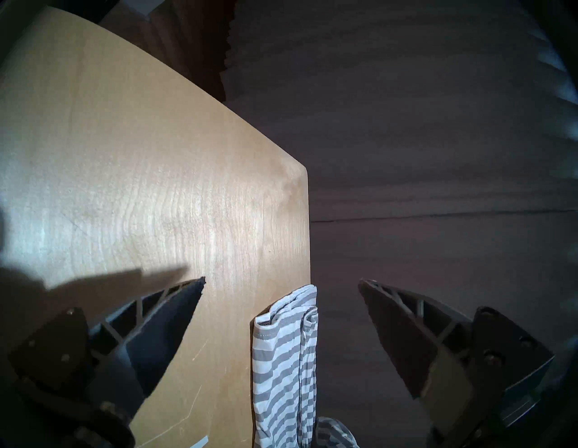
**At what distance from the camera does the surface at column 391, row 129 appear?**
about 0.914 metres

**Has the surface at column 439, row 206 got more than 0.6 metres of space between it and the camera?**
yes

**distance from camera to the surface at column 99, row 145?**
about 0.123 metres

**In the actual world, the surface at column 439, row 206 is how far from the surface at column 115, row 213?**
about 1.015 metres

